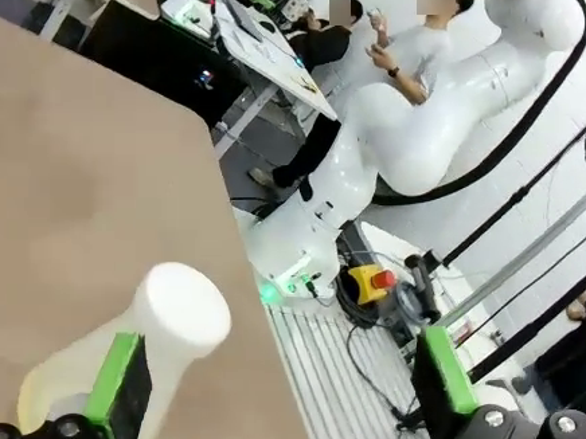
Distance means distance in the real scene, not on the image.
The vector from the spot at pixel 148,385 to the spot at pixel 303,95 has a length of 189.4cm.
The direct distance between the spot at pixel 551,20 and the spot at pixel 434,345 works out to 67.9cm.
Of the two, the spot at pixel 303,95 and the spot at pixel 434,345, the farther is the spot at pixel 303,95.
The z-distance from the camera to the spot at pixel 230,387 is 45.5cm.
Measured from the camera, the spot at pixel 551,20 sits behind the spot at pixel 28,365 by 29.0cm.
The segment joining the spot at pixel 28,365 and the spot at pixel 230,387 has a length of 20.0cm.
